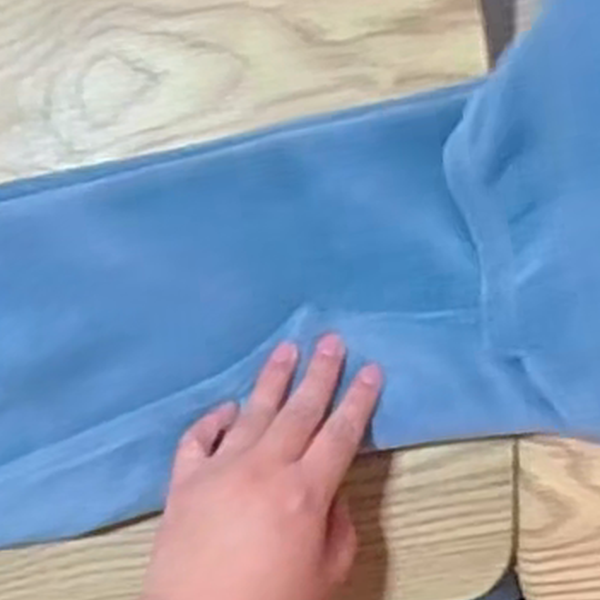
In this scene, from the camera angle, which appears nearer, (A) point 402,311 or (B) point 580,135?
(B) point 580,135

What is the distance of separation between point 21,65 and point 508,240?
0.906 feet

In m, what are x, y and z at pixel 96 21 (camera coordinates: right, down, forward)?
(-0.109, -0.149, 0.535)

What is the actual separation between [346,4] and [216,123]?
9.1cm

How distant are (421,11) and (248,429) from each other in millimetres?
227

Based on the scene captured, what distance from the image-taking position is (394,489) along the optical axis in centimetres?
51.7

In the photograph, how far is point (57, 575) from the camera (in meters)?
0.534

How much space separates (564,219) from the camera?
40.9 centimetres

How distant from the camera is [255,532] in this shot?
43.1cm

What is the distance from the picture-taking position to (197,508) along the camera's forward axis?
1.470 ft

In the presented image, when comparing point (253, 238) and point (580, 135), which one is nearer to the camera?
point (580, 135)

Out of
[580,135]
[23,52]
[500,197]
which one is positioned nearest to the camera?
[580,135]

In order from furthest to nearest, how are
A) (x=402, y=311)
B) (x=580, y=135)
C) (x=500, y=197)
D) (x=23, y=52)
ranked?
(x=23, y=52)
(x=402, y=311)
(x=500, y=197)
(x=580, y=135)

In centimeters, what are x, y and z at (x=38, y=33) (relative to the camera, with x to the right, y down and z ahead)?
(-14.1, -14.3, 53.7)

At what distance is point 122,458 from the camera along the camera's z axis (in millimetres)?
501

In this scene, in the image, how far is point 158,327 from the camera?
0.501 meters

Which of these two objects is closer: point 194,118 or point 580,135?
point 580,135

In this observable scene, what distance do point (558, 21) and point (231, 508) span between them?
23.8 centimetres

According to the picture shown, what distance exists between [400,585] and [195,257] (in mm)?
191

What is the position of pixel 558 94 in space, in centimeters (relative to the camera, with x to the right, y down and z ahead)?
(10.0, -8.0, 39.8)

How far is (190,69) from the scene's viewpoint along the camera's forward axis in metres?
0.528

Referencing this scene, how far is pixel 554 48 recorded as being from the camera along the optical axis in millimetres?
393

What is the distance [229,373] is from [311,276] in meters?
0.062
